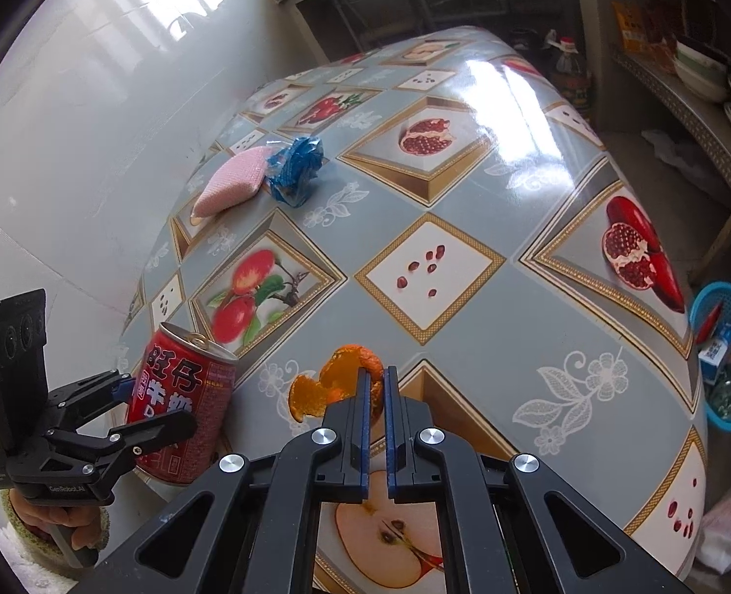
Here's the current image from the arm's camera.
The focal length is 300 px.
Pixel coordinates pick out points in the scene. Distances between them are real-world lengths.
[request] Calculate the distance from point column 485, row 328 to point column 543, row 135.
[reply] 16.9 cm
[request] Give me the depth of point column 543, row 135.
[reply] 18.2 cm
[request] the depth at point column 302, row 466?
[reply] 6.6 cm
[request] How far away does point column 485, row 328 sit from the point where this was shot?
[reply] 14.3 cm
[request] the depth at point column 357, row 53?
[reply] 114.1 cm
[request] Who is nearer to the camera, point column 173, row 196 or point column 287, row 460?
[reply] point column 287, row 460
